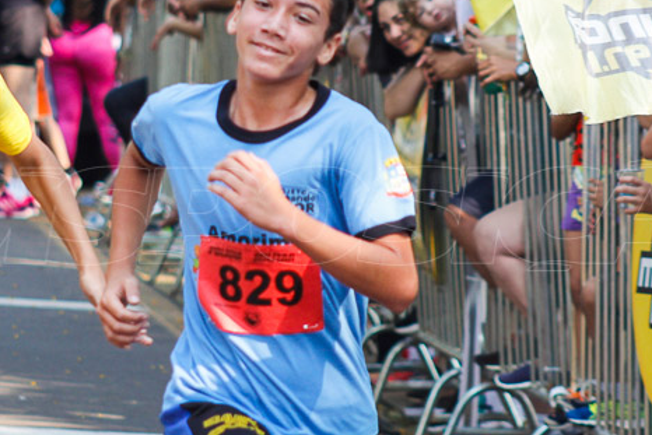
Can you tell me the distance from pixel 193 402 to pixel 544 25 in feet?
3.99

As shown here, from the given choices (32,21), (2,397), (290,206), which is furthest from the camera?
(32,21)

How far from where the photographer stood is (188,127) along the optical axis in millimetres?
4166

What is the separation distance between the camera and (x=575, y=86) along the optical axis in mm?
4306

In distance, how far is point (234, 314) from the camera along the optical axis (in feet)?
13.4

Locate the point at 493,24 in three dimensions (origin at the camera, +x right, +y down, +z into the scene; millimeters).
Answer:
(563, -650, 6214)

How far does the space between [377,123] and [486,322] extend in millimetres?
2939

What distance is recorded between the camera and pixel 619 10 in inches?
171

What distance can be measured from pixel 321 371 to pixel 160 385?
3843 mm

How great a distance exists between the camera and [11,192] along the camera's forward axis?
10961mm

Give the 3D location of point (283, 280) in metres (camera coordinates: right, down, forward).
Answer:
(-0.09, 0.14, 4.07)

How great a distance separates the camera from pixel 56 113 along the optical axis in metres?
12.8

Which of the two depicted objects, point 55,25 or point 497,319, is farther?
point 55,25

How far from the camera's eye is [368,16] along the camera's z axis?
8.25 metres

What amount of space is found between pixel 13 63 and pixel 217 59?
219 cm

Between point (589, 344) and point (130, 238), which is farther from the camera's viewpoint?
point (589, 344)

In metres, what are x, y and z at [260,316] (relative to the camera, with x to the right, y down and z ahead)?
(-0.14, 0.22, 4.07)

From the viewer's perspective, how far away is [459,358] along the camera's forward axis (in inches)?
280

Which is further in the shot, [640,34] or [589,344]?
[589,344]

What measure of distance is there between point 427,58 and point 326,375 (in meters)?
3.15

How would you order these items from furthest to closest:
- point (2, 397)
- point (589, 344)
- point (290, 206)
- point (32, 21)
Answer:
point (32, 21) → point (2, 397) → point (589, 344) → point (290, 206)

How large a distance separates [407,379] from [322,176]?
4.14 m

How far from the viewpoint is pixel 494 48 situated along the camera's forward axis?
6432 mm
